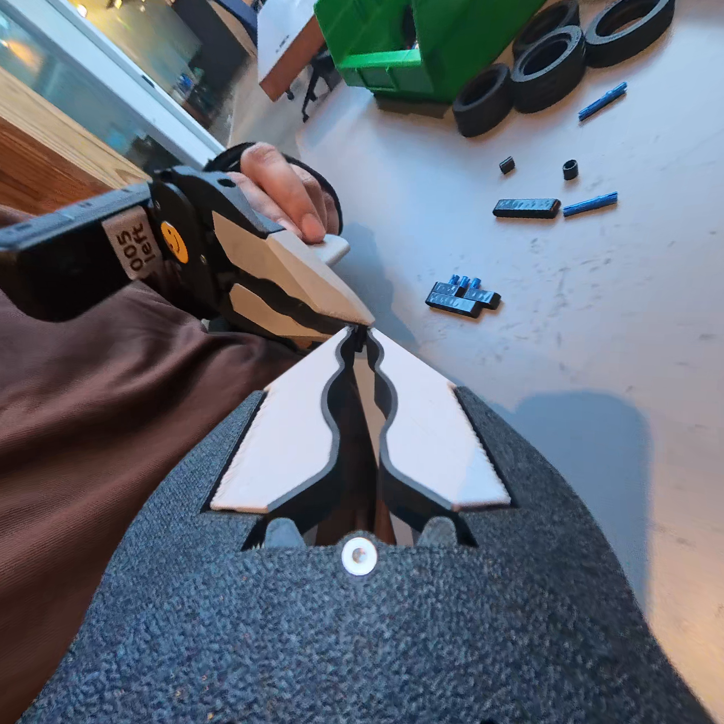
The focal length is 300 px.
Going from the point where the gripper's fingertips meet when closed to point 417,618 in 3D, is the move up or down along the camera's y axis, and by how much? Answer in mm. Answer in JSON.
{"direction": "down", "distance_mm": 52}

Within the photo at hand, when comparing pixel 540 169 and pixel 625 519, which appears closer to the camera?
pixel 625 519

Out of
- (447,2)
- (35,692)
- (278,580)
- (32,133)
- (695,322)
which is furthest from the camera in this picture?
(32,133)

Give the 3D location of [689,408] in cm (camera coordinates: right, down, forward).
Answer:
(12.5, 1.8, 11.6)

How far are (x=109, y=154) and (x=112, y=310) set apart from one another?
26.92 inches

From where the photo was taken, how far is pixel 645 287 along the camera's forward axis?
0.140m

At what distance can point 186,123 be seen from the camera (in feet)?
12.989

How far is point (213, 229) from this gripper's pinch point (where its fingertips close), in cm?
10.2

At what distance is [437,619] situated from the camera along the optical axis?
0.146 ft

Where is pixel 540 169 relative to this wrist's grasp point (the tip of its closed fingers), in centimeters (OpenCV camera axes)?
(11.7, -11.2, 4.6)

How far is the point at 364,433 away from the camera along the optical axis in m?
0.238

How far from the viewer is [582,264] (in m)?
0.161

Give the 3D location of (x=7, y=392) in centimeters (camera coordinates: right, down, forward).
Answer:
(-22.0, 1.9, 18.8)

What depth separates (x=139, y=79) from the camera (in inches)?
142.17

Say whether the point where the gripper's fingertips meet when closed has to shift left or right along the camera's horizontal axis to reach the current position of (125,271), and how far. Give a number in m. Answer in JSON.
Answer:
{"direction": "left", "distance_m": 0.144}

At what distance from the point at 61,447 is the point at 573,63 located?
1.320 ft

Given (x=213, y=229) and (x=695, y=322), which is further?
(x=213, y=229)

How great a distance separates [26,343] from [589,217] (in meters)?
0.364

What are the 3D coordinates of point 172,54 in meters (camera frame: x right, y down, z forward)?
(-2.679, -4.348, 4.295)

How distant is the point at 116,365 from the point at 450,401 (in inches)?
10.22

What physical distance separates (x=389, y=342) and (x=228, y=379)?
0.647 ft

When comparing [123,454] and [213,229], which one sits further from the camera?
[123,454]

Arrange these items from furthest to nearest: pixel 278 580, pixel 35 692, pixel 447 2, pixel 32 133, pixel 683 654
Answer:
pixel 32 133 > pixel 447 2 > pixel 35 692 > pixel 683 654 > pixel 278 580

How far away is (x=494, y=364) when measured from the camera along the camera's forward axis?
0.555 feet

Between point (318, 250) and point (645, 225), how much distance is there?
0.166m

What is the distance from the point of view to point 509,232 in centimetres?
19.6

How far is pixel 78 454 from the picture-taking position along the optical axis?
0.191 meters
